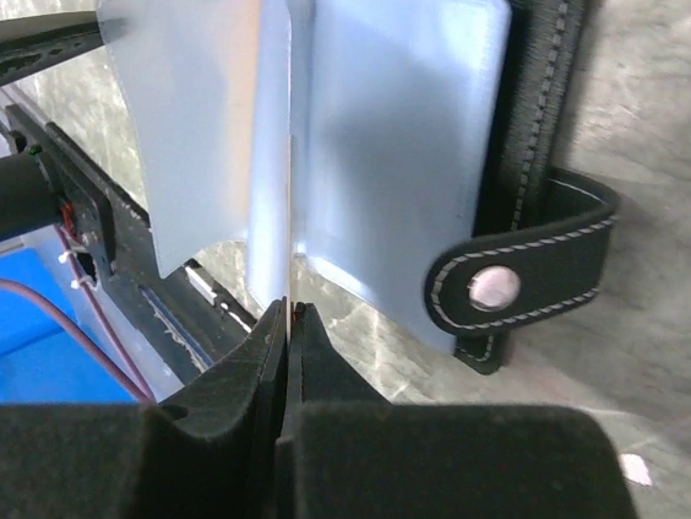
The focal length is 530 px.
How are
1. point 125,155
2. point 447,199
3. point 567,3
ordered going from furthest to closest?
1. point 125,155
2. point 447,199
3. point 567,3

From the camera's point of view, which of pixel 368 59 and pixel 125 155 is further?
pixel 125 155

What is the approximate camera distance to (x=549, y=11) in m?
0.106

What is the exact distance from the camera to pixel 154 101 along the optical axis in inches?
5.59

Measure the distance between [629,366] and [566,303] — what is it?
0.026 metres

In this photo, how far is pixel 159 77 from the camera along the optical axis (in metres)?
0.140

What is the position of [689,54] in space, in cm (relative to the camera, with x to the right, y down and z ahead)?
(6.0, -3.6, 9.4)

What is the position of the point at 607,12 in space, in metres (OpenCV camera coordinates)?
(0.049, -0.046, 0.101)

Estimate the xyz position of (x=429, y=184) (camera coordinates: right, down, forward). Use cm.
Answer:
(2.1, -1.9, 13.4)

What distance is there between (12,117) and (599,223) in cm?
49.7

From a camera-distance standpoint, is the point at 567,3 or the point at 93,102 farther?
the point at 93,102

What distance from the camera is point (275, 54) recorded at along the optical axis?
14.7 cm

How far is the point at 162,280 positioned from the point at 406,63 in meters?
0.259

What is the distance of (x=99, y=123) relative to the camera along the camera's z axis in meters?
0.323

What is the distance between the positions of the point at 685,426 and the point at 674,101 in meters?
0.071

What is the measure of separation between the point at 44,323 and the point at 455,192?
568 mm

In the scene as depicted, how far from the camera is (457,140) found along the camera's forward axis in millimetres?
123

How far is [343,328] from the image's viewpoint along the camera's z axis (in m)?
0.207

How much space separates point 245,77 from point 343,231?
0.179 feet

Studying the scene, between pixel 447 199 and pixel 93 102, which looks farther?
pixel 93 102

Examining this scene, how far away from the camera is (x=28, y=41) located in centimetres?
11.3

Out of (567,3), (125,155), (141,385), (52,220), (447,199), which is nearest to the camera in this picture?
(567,3)

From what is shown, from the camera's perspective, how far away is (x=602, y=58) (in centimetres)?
10.5
